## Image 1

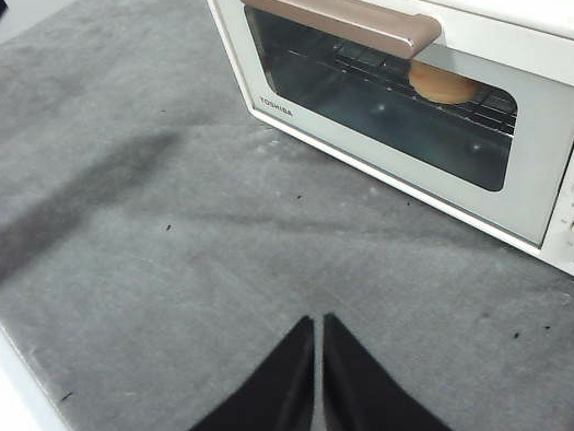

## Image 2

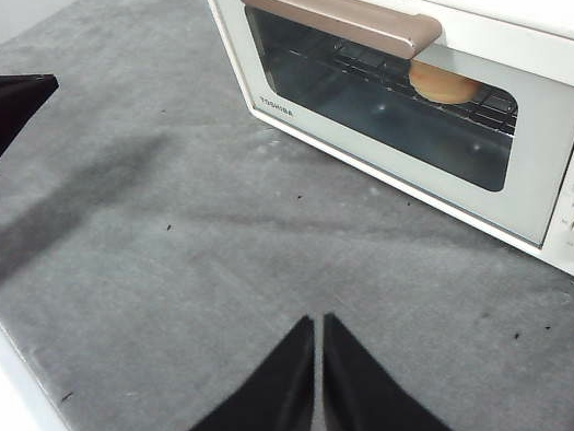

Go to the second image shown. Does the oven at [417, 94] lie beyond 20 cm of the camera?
Yes.
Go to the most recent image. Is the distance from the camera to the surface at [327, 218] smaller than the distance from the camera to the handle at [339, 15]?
No.
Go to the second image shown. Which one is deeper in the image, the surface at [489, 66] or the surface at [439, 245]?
Farther: the surface at [439, 245]
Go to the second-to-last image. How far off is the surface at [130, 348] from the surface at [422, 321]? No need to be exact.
Roughly 23 cm in a straight line.
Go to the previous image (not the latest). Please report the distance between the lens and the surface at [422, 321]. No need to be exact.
Roughly 36 cm.
